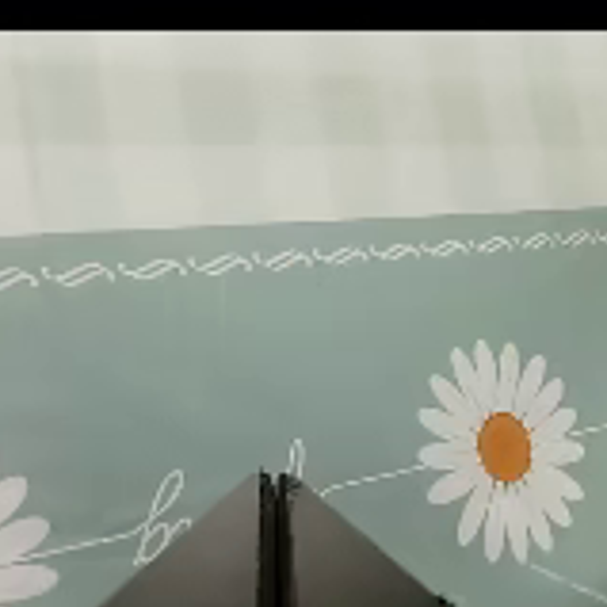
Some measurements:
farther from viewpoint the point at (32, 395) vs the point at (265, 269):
the point at (265, 269)
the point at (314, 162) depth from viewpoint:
48.1 cm
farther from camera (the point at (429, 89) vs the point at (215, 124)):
the point at (429, 89)
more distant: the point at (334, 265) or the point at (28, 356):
the point at (334, 265)
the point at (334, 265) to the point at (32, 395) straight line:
17.0 cm
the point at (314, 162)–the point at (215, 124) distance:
5.7 cm
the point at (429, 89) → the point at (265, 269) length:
16.1 cm
